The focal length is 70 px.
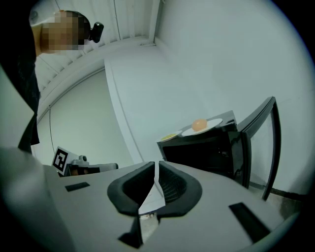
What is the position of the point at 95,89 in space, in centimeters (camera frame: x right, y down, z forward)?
(-101.5, -60.0, 94.4)

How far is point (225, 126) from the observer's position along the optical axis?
0.450ft

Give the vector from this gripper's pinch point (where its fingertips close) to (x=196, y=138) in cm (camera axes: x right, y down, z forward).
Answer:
(14.5, -0.7, 14.0)

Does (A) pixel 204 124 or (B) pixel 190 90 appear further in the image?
(B) pixel 190 90

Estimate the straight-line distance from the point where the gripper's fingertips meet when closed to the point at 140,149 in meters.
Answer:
0.732

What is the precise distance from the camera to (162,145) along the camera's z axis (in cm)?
40.4

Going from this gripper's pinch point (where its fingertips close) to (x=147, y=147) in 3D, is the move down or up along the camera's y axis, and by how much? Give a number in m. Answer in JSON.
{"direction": "down", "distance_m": 0.186}

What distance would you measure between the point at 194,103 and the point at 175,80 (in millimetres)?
406

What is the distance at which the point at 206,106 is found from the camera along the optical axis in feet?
2.753

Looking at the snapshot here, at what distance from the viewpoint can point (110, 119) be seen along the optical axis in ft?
2.985

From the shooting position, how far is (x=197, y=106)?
0.900 metres

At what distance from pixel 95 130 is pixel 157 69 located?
124.1 centimetres

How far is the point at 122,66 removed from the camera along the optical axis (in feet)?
2.965

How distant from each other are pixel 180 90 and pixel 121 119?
82.1cm

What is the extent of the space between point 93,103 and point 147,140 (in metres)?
1.014

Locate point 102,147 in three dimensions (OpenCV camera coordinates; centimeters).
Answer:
(-74.2, 28.8, 85.6)

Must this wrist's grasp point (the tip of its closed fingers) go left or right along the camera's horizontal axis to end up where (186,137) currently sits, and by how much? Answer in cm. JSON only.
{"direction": "right", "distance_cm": 12.1}

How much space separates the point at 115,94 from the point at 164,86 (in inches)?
25.57

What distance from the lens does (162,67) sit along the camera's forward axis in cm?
95.3

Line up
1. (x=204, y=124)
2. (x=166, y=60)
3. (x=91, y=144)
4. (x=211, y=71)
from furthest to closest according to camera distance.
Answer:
(x=166, y=60)
(x=91, y=144)
(x=211, y=71)
(x=204, y=124)

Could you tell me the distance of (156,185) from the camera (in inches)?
29.09

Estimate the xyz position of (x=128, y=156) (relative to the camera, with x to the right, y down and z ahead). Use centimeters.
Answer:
(-36.8, 39.4, 88.2)

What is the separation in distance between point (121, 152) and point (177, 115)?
0.853 meters

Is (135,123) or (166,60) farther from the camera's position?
(166,60)

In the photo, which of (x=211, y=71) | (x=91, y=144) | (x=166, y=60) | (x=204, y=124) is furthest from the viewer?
(x=166, y=60)

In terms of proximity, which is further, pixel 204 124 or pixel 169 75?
pixel 169 75

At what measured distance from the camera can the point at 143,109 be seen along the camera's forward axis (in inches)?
33.23
